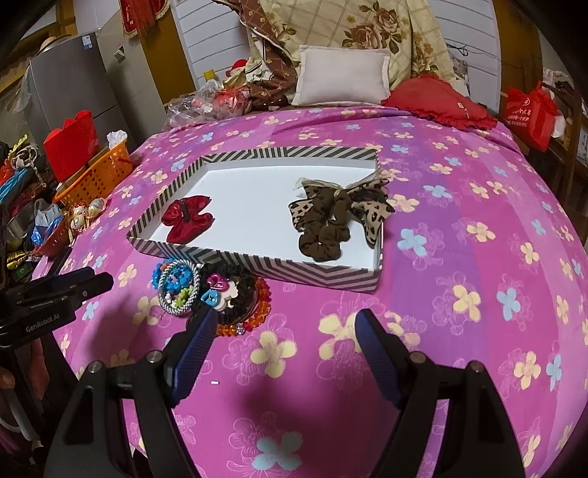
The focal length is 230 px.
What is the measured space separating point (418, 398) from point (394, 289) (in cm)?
15.0

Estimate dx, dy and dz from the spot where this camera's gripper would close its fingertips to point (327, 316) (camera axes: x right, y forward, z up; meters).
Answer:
(0.037, 0.056, -0.018)

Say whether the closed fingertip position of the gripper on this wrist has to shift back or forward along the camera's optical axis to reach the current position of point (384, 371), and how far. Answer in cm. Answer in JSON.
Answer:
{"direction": "back", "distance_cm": 5.7}

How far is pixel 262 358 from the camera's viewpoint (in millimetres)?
170

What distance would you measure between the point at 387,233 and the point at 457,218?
0.111 m

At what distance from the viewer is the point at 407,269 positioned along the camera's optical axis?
196mm

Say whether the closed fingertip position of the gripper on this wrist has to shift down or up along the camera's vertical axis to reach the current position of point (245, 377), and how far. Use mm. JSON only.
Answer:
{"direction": "down", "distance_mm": 65}

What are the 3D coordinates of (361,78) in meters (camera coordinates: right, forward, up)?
(0.312, 0.662, 0.693)

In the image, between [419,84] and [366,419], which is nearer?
[366,419]

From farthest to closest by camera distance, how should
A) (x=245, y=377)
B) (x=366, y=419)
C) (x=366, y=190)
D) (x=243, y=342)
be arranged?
1. (x=366, y=190)
2. (x=243, y=342)
3. (x=245, y=377)
4. (x=366, y=419)

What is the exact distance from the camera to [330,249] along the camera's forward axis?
21.4 cm

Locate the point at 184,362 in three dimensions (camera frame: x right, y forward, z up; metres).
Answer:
(-0.037, 0.070, -0.041)

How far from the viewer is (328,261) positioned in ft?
0.722

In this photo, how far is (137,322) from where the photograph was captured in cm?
21.5

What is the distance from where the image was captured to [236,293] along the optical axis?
0.211 metres

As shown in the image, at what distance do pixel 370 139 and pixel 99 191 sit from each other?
2.517ft

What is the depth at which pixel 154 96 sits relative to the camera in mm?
1134

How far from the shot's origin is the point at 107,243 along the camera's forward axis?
348 millimetres

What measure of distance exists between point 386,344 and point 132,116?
6.893ft

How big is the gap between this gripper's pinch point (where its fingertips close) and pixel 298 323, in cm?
6.3

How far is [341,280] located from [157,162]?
26.50 inches

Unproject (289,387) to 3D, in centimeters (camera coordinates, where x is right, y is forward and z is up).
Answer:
(0.4, 15.0, -10.4)

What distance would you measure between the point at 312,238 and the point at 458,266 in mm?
161

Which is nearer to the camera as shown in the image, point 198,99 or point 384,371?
point 384,371

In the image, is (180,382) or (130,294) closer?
(180,382)

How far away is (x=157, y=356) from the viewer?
70 mm

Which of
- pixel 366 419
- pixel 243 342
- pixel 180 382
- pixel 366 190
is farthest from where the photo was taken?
pixel 366 190
